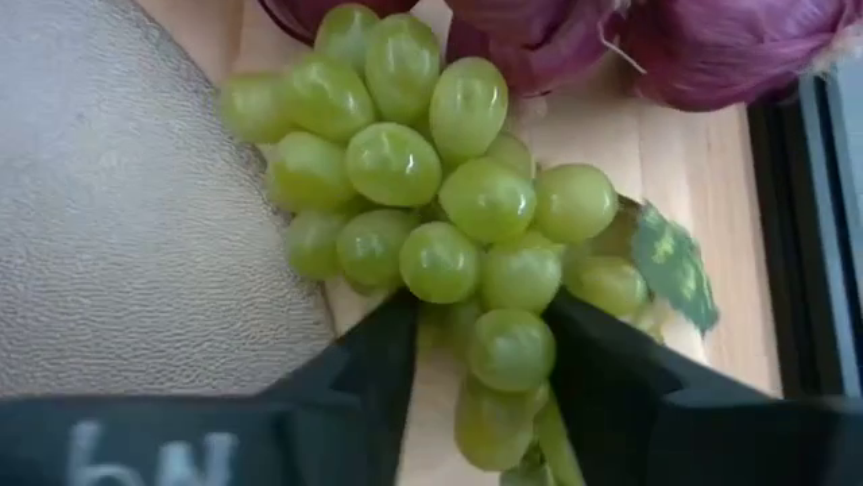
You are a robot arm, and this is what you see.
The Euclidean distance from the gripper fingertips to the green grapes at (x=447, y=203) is 32 mm.
